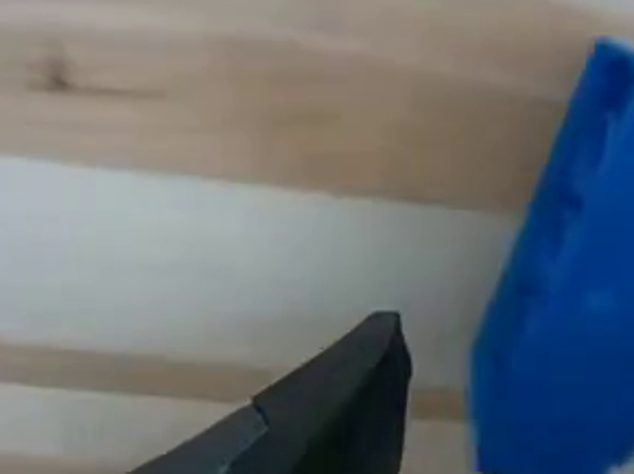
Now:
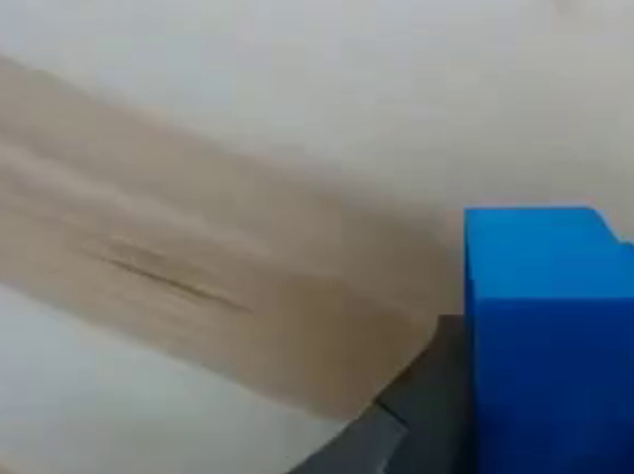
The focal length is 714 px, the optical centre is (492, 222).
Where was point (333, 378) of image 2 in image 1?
[298, 149]
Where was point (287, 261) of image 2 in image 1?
[209, 34]
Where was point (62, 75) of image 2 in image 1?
out of view
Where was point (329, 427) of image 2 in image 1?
[311, 202]
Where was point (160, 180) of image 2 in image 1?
out of view
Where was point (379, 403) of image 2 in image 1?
on the gripper
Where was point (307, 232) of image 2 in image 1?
out of view
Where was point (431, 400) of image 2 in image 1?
on the gripper
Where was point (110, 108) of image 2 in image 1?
out of view
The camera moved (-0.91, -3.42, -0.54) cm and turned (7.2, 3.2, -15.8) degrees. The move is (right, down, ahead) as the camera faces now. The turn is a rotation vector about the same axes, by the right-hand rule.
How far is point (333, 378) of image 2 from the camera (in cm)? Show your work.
Same point in image 1: (298, 149)
Lens distortion: small
Without the rotation = (298, 149) rotated by (-7.2, -3.2, 15.8) degrees = (272, 182)
Disparity in y = 182 - 378 = -196 px
Pixels from centre = 182 - 222 = -40 px
Depth = (focal length * move down - pixels from centre * move ahead) / disparity = (714 * (-3.42) - (-40) * (-0.54)) / (-196) = (-2441.88 - 21.6) / (-196) = -2463.48 / (-196) = 12.6 cm
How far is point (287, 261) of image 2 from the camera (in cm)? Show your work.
Same point in image 1: (209, 34)
Lens distortion: small
Without the rotation = (209, 34) rotated by (-7.2, -3.2, 15.8) degrees = (222, 49)
Disparity in y = 49 - 261 = -212 px
Pixels from centre = 49 - 222 = -173 px
Depth = (focal length * move down - pixels from centre * move ahead) / disparity = (714 * (-3.42) - (-173) * (-0.54)) / (-212) = (-2441.88 - 93.42) / (-212) = -2535.3 / (-212) = 12.0 cm
